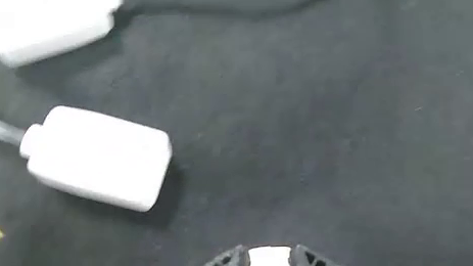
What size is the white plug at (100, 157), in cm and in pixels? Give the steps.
True span ≈ 5.7 cm
Edge pixels: (23, 136), (163, 175)
Apparent span = √((163 - 23)² + (175 - 136)²) = 145 px
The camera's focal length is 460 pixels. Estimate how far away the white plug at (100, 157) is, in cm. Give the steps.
Depth = focal length · true span / apparent span = 460 · 5.7 / 145 = 18.1 cm
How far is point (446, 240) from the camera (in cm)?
21.7
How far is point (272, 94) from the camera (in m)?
0.225
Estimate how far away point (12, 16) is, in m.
0.202
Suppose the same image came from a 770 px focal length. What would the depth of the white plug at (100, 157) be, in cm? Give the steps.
Depth = focal length · true span / apparent span = 770 · 5.7 / 145 = 30.3 cm
